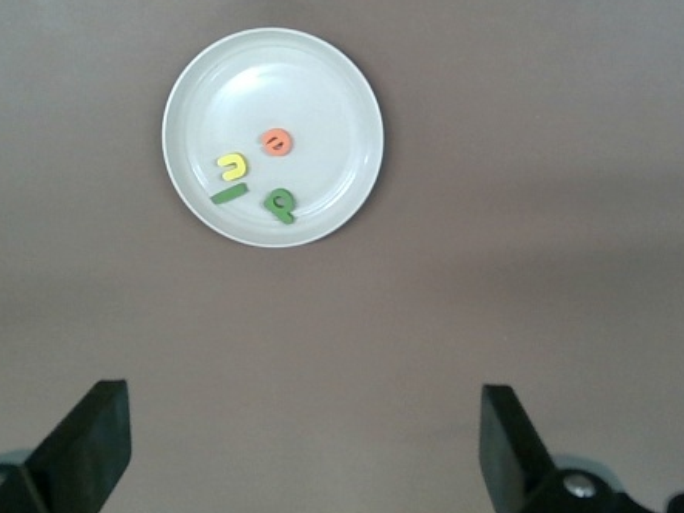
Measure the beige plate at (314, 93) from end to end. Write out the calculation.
Real size ≈ 20.0 cm
Opposite edges: (161, 138), (383, 138)
Apparent size = 383 - 161 = 222 px
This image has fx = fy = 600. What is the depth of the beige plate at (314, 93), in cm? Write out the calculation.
Distance from the camera = focal length · real size / apparent size = 600 · 20.0 / 222 = 54.1 cm
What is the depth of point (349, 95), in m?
0.541
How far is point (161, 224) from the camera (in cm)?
57.7
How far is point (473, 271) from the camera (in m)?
0.584
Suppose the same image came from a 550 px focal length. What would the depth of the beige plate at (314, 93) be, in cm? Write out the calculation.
Distance from the camera = focal length · real size / apparent size = 550 · 20.0 / 222 = 49.5 cm
